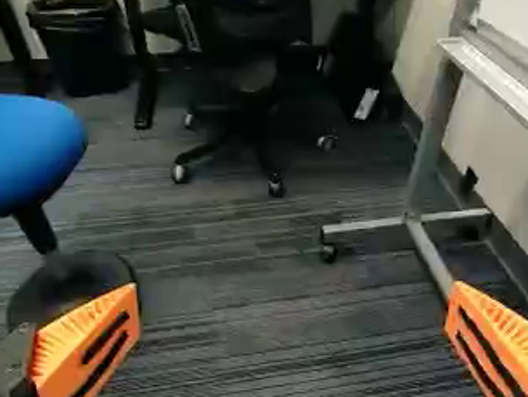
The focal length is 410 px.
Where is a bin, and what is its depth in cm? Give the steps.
Pixel: (78, 28)
Endpoints: (45, 50), (122, 37)
Span in the image = √((122 - 45)² + (50 - 37)²) = 78 px
True span ≈ 34.3 cm
Distance from the camera = focal length × true span / span in the image = 410 × 34.3 / 78 = 180.3 cm
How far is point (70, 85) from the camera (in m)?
2.01
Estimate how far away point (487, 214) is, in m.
1.31
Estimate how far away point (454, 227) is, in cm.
138.7
